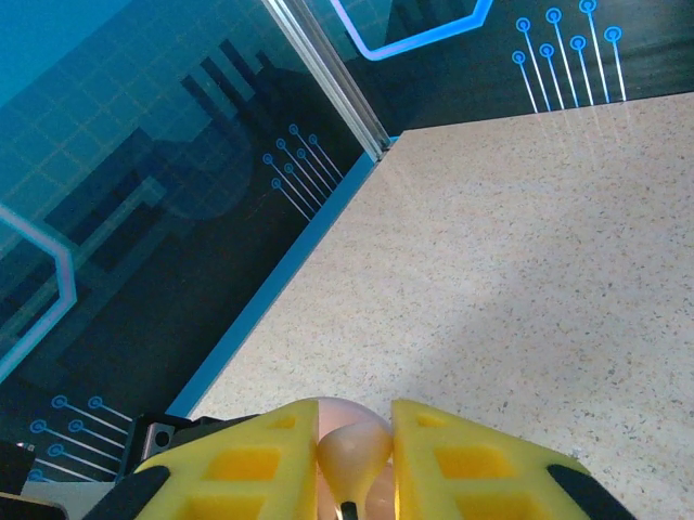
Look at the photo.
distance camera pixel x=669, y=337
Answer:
Somewhere near 32.1 centimeters.
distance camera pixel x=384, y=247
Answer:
Somewhere near 59.5 centimeters.
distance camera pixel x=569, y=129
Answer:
Somewhere near 53.6 centimeters.
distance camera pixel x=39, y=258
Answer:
Somewhere near 53.5 centimeters.
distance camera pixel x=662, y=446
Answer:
Somewhere near 28.2 centimeters.
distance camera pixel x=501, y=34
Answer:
Somewhere near 54.0 centimeters.
